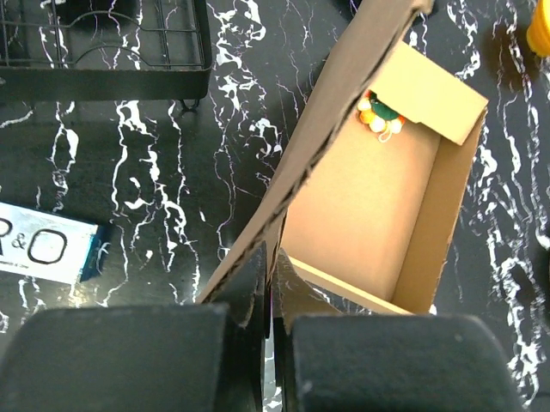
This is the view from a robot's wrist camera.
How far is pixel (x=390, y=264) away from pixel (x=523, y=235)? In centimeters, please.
That's roughly 22.7cm.
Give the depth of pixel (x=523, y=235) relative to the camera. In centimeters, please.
That's 45.0cm.
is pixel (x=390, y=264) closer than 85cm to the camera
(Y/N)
Y.
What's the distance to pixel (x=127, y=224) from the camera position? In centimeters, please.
About 30.2cm.
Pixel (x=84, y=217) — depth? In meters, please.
0.292m from the camera.
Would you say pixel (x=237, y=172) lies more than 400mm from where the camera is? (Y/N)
N.
